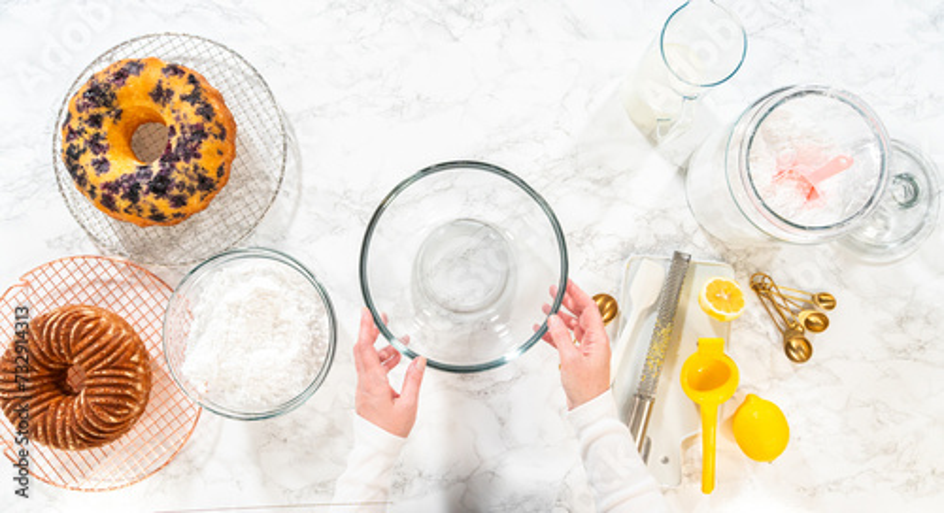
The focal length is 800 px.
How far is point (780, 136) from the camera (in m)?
1.015
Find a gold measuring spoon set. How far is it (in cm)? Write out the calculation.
Pixel: (793, 314)
Opposite edges: (761, 274), (812, 353)
Size in pixels = sqrt((812 - 761)^2 + (353 - 274)^2) = 94 px
True size: about 13.4 cm
Distance from the camera = focal length * true size / size in pixels = 800 * 13.4 / 94 = 114.0 cm
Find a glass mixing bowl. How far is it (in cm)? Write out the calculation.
Pixel: (463, 266)
Opposite edges: (442, 368), (482, 163)
Size in pixels = sqrt((482 - 442)^2 + (368 - 163)^2) = 209 px
True size: about 27.1 cm
Distance from the camera = focal length * true size / size in pixels = 800 * 27.1 / 209 = 103.7 cm
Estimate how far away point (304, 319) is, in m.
1.080
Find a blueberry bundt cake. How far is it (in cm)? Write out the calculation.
Pixel: (118, 127)
Opposite edges: (68, 112), (229, 170)
Size in pixels = sqrt((229 - 68)^2 + (170 - 112)^2) = 171 px
True size: about 22.9 cm
Distance from the camera = focal length * true size / size in pixels = 800 * 22.9 / 171 = 107.1 cm
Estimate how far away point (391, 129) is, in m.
1.154
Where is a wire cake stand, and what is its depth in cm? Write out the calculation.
Pixel: (151, 142)
Opposite edges: (144, 263), (236, 53)
Size in pixels = sqrt((236 - 144)^2 + (263 - 53)^2) = 229 px
True size: about 32.9 cm
Distance from the camera = focal length * true size / size in pixels = 800 * 32.9 / 229 = 114.9 cm
